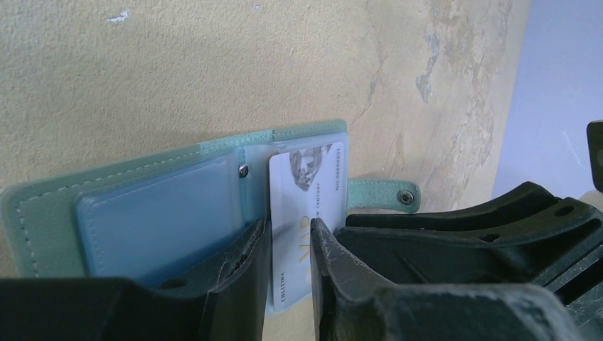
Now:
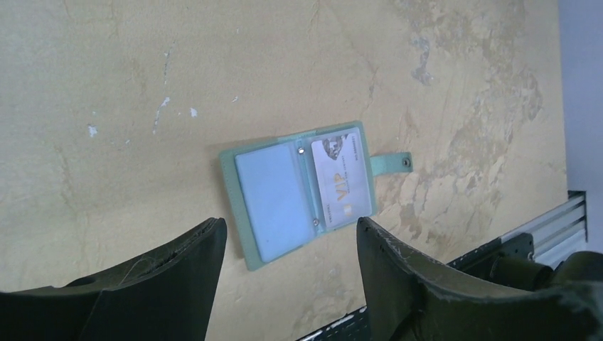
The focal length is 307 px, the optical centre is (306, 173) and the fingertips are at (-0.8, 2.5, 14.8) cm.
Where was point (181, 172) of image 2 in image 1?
out of view
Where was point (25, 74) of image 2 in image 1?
out of view
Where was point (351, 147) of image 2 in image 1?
[333, 167]
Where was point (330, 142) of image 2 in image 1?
[302, 157]
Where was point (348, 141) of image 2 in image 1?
[330, 157]
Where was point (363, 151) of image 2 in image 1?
[347, 178]
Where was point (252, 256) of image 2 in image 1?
out of view
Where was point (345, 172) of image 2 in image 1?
[317, 212]
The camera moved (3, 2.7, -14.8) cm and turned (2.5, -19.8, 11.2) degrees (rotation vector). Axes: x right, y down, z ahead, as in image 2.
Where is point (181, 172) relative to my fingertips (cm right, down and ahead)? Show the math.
In image 1: out of view, so can't triangulate
Depth by eye ≈ 24.3 cm
Right of the camera = (x − centre x) × depth / focal length = (181 − 306) × 24.3 / 307 = -9.9 cm
Down from the camera = (y − centre y) × depth / focal length = (172 − 173) × 24.3 / 307 = -0.1 cm
From the fingertips = (right, down, depth) − fingertips = (-9.9, -0.1, 24.3) − (-0.8, 2.5, 14.8) = (-9.1, -2.6, 9.5) cm
Between the fingers? no
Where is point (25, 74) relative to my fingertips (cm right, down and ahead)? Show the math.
In image 1: out of view, so can't triangulate
Depth by eye ≈ 19.6 cm
Right of the camera ≈ -18.1 cm
Down from the camera ≈ -6.4 cm
From the fingertips = (right, down, depth) − fingertips = (-18.1, -6.4, 19.6) − (-0.8, 2.5, 14.8) = (-17.3, -8.9, 4.8) cm
Between the fingers? no
